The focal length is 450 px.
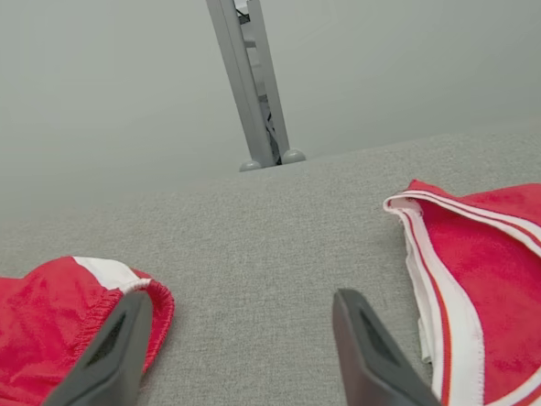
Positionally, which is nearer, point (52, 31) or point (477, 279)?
point (477, 279)

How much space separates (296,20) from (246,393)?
0.547m

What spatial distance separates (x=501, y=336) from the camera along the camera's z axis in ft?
0.655

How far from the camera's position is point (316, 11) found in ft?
2.102

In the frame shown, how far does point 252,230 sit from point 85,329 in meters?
0.147

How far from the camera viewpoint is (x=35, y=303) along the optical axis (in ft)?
0.909

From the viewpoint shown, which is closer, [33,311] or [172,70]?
[33,311]

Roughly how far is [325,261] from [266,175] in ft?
0.552

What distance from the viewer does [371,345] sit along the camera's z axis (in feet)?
0.281

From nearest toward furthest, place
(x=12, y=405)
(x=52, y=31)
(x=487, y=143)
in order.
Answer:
1. (x=12, y=405)
2. (x=487, y=143)
3. (x=52, y=31)

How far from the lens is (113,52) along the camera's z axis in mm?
664

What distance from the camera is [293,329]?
0.251 m

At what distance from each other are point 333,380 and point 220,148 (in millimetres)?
564

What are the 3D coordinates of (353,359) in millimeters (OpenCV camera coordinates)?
(16, 30, 84)

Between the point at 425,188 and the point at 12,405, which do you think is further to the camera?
the point at 425,188

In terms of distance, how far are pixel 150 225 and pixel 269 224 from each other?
116 millimetres

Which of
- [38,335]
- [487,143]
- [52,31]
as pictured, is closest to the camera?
[38,335]

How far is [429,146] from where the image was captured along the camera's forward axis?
1.384 feet

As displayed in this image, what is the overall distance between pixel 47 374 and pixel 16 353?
0.100ft

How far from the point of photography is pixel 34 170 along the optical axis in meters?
0.766

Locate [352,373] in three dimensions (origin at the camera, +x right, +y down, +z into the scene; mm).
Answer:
(16, 32, 84)

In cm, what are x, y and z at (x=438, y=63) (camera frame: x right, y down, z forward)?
(23.0, -19.0, 67.1)

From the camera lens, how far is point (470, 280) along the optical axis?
0.234m
